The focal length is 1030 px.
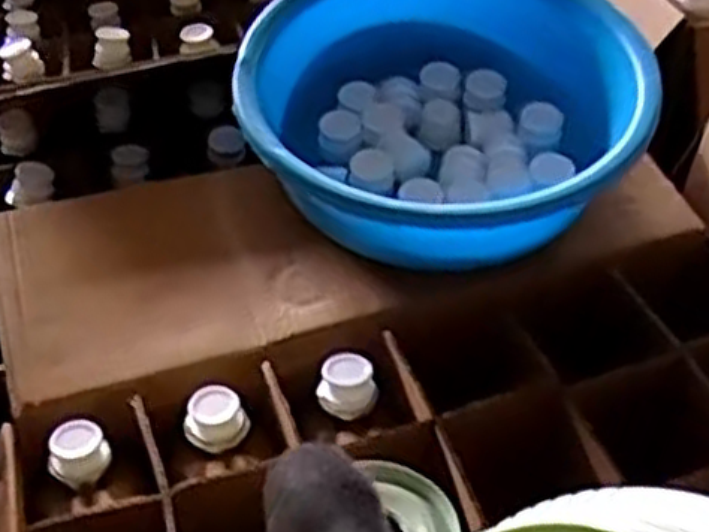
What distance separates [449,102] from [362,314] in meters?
0.27

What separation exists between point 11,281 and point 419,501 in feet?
1.43

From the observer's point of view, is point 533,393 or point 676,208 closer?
point 533,393

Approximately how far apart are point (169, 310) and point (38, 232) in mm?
152

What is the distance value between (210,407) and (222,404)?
0.033 ft

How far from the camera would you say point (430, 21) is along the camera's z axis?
1.08 meters

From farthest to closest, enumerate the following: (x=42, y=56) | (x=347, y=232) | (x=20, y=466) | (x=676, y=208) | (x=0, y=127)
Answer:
(x=42, y=56) → (x=0, y=127) → (x=676, y=208) → (x=347, y=232) → (x=20, y=466)

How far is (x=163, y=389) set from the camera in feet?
2.90

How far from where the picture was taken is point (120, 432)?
2.817ft

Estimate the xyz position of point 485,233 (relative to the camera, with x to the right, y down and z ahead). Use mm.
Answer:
(109, -27, 865)

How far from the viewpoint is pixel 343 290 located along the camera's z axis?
933 mm

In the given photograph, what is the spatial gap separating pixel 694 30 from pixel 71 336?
2.605ft

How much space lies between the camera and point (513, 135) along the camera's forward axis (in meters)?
1.03

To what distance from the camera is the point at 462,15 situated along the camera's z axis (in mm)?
1078

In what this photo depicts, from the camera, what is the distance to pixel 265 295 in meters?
0.94

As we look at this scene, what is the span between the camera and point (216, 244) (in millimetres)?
989

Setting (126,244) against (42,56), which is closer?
(126,244)

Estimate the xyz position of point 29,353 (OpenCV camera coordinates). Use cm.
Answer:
(-28.7, 7.7, 89.8)

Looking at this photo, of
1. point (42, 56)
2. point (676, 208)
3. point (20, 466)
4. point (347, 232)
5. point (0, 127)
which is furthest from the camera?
point (42, 56)

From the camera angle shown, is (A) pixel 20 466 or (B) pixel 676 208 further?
(B) pixel 676 208

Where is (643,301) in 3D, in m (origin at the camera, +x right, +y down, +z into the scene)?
(0.261, 0.032, 0.944)

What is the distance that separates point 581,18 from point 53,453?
663 mm

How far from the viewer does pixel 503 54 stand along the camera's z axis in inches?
43.79
